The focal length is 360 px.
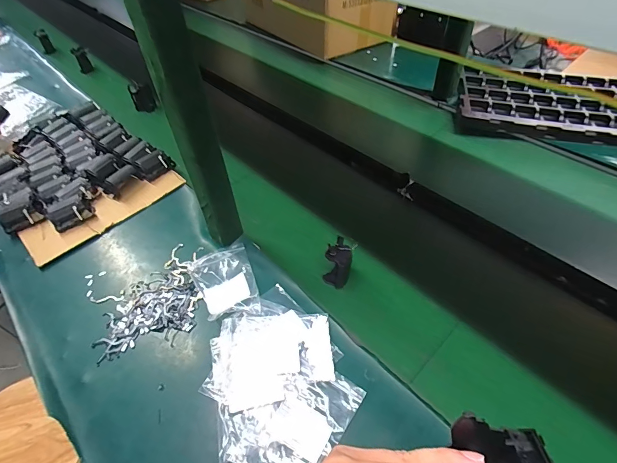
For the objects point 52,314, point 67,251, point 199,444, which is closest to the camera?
point 199,444

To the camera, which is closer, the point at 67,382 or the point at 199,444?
the point at 199,444

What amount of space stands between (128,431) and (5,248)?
17.32 inches

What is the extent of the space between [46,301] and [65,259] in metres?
0.086

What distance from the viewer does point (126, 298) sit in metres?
0.563

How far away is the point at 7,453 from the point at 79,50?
104.8 cm

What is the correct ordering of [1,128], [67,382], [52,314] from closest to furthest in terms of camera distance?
[67,382], [52,314], [1,128]

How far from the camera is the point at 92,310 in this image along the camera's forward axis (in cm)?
55.4

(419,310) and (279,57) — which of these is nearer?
(419,310)

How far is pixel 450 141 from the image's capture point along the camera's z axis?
0.831m

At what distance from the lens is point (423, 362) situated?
1.571 feet

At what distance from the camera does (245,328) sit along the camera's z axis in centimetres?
50.3

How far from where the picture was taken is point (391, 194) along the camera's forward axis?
0.729 m

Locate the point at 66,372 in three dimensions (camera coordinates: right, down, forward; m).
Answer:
(-0.333, 0.194, 0.489)

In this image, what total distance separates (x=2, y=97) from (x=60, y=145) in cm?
39.2

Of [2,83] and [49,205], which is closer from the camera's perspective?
[49,205]

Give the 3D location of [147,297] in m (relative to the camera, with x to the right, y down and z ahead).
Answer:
(-0.253, 0.103, 0.557)

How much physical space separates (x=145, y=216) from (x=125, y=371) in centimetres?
29.7

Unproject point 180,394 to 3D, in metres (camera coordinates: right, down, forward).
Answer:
(-0.166, 0.211, 0.461)

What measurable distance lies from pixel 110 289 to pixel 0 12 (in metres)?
1.571

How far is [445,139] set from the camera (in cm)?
83.9

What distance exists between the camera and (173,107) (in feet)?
1.362

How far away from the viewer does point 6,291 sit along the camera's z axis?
1.930 feet
